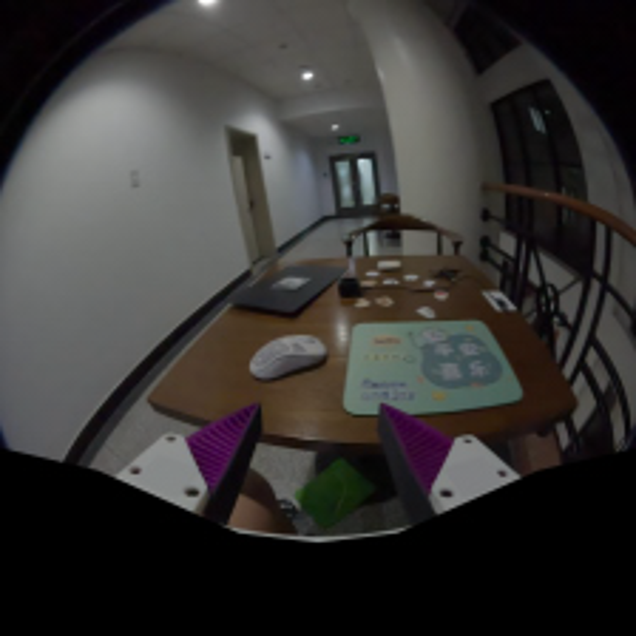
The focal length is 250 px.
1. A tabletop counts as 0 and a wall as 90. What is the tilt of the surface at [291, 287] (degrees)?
Approximately 1°.
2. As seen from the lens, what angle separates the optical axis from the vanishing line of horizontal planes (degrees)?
Approximately 28°.
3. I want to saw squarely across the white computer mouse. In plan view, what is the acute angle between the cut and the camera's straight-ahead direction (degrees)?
Approximately 20°.
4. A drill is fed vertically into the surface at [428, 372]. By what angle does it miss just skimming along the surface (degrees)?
Approximately 90°.
